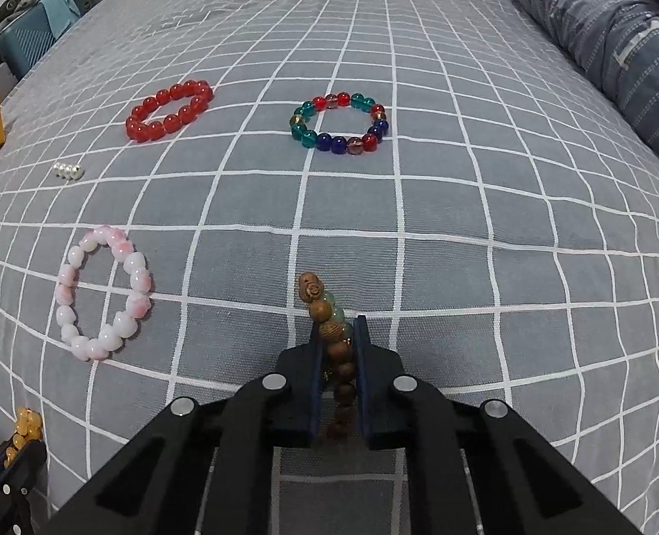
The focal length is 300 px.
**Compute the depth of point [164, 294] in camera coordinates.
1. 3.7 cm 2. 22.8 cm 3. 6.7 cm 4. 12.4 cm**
4

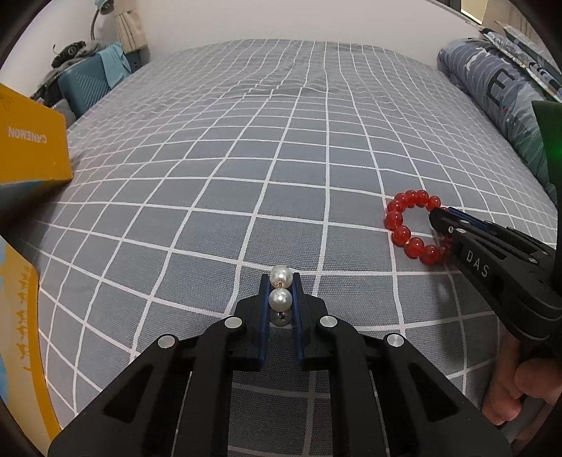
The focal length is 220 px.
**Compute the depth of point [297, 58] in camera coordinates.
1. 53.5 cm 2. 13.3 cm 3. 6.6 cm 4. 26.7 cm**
1

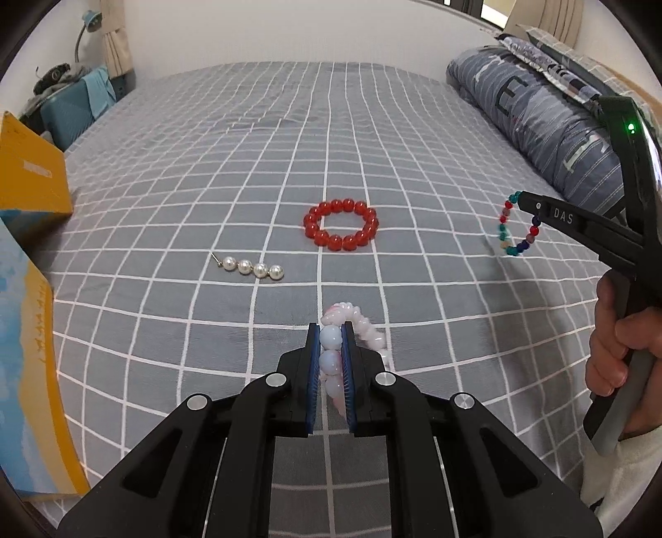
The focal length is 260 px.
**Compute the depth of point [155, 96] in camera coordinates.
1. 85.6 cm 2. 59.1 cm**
2

